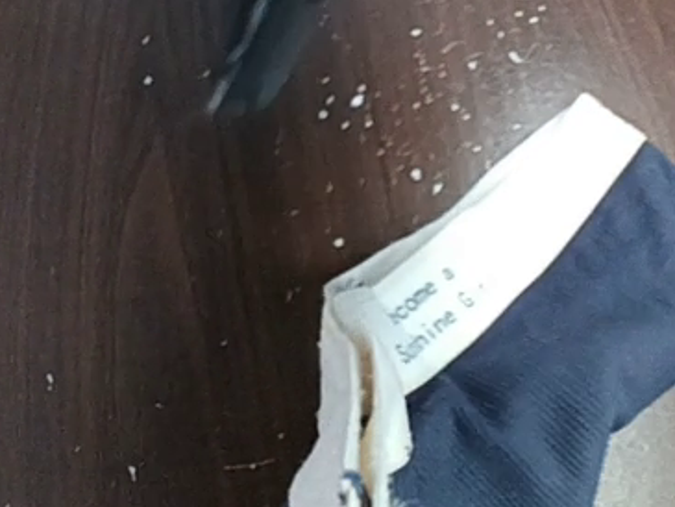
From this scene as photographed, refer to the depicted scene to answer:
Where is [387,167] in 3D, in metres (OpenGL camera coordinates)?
(0.020, 0.034, -0.246)

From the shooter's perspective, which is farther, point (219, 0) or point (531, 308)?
point (219, 0)

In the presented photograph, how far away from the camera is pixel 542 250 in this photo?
0.753 feet

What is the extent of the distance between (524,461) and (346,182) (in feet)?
0.407

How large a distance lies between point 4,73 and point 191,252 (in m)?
0.131

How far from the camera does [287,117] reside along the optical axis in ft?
0.821

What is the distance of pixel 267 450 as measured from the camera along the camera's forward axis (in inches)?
8.55

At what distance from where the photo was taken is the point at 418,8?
26.6 centimetres

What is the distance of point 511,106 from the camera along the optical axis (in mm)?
255

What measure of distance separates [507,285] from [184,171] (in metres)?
0.134

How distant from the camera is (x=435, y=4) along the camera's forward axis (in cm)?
26.7

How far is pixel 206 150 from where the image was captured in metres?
0.246

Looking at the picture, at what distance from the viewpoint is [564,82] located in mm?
259

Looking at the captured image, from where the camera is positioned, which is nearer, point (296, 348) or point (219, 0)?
point (296, 348)

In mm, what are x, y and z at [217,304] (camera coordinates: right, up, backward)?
(-45, -19, -231)

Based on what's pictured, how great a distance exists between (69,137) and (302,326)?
12.8 centimetres

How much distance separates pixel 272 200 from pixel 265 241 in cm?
1.7

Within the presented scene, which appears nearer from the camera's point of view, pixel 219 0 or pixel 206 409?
pixel 206 409

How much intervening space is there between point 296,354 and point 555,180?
0.405 feet

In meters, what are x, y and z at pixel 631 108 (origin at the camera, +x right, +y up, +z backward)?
(0.134, 0.065, -0.257)

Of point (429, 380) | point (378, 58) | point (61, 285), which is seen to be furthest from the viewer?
point (378, 58)

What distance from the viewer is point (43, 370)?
222 millimetres

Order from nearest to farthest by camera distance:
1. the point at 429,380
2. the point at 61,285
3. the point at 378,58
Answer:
the point at 429,380 < the point at 61,285 < the point at 378,58
